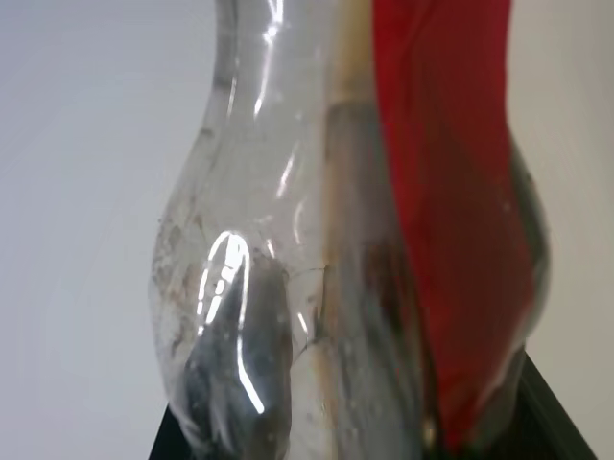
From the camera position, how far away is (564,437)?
6.5 cm

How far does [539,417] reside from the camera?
6.5cm

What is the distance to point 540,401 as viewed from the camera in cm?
6.7
